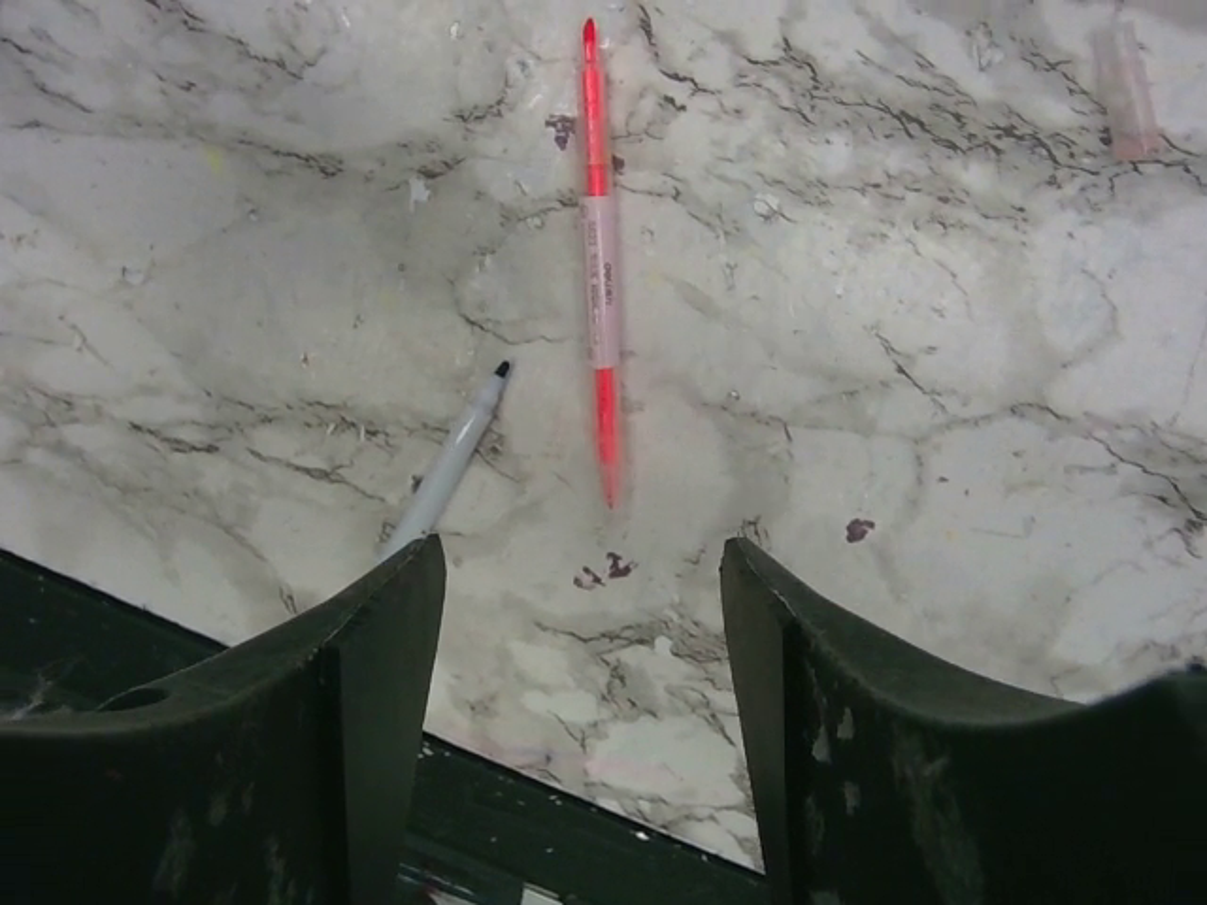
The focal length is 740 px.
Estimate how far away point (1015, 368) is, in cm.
22.1
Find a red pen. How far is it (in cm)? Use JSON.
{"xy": [598, 264], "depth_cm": 21.5}
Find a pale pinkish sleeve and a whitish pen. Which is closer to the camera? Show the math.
Pale pinkish sleeve: at (1130, 91), depth ≈ 19.7 cm
Whitish pen: at (449, 474), depth ≈ 23.5 cm
Compare the depths: 19.7 < 23.5
Answer: pale pinkish sleeve
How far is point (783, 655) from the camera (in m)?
0.09
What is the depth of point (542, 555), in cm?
24.8
